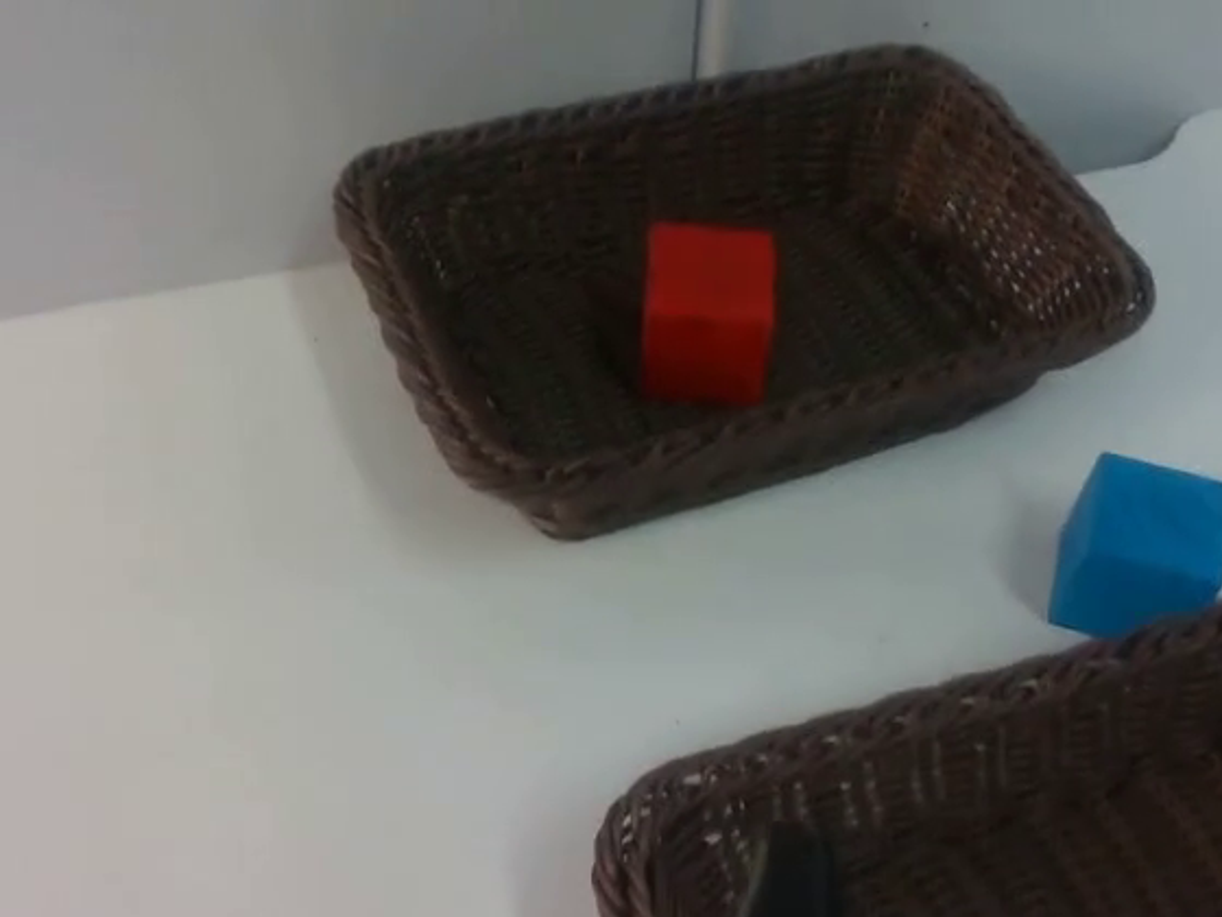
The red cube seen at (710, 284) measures 4.8 cm across.
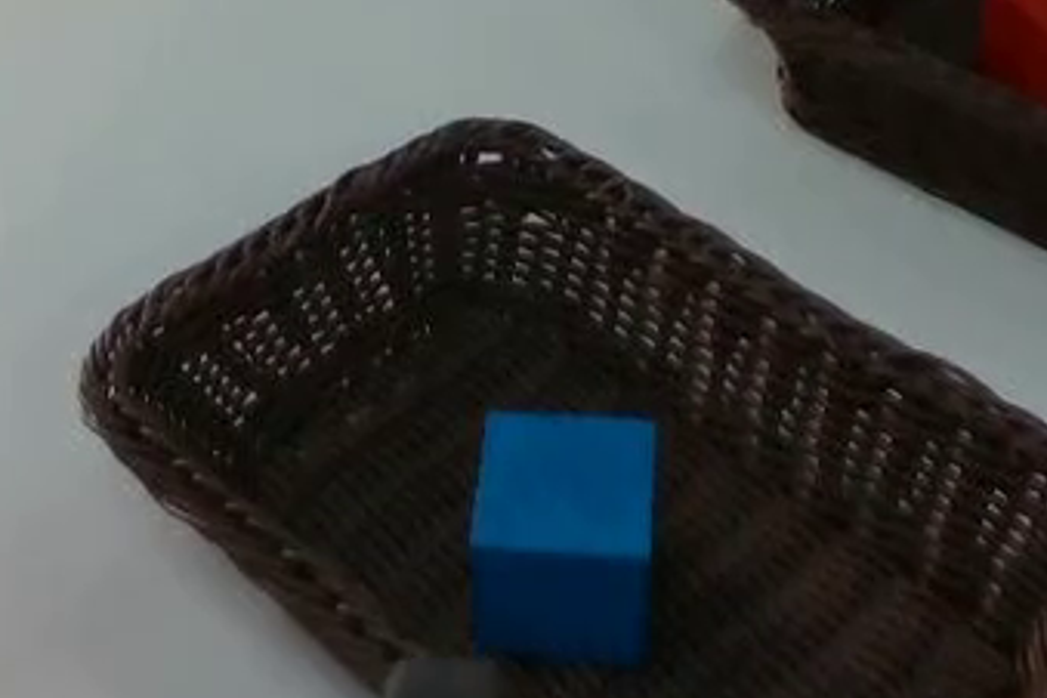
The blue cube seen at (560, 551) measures 4.9 cm across.
